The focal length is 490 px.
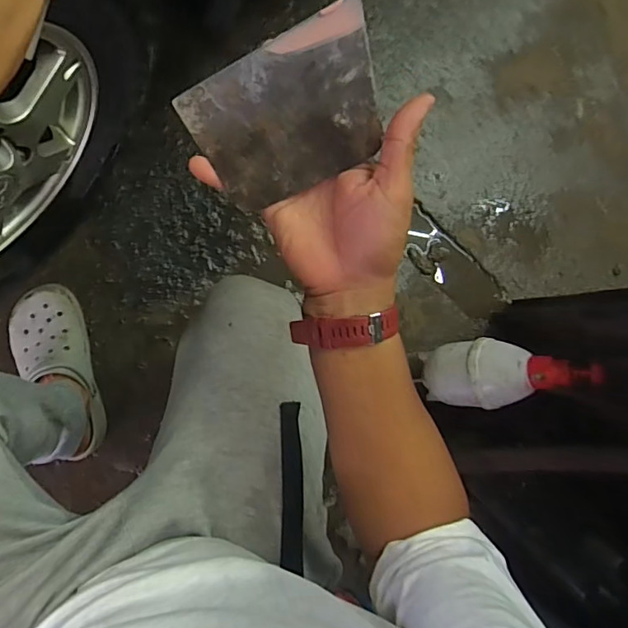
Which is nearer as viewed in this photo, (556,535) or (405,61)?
(556,535)

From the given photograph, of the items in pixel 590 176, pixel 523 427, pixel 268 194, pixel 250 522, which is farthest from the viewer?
pixel 590 176

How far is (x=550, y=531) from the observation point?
71.9 cm

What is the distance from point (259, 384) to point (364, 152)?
0.988ft

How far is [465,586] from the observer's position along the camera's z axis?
13.40 inches

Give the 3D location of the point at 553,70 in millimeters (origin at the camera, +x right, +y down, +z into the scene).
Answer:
(461, -474, 1000)

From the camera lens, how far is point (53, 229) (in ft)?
2.470

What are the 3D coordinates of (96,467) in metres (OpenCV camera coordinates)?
(-0.373, 0.263, 0.817)

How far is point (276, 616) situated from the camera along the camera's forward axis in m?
0.360

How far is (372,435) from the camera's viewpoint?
0.385m

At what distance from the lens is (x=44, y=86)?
0.525 m

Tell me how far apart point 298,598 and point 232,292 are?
1.092 feet

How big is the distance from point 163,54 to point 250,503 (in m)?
0.603

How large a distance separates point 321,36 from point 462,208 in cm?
69.9

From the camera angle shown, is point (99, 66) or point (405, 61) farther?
point (405, 61)

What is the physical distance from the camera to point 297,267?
1.181 feet

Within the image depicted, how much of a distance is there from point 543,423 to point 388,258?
67.4 centimetres

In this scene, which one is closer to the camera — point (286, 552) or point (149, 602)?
point (149, 602)

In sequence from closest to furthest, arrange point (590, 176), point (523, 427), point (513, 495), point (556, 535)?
point (556, 535) < point (513, 495) < point (523, 427) < point (590, 176)

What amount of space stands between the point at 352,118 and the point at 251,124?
0.234ft

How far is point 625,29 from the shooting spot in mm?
1013

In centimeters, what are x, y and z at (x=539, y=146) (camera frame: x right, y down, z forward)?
(43.1, -32.4, 99.2)

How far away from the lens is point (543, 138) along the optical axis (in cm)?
99.4
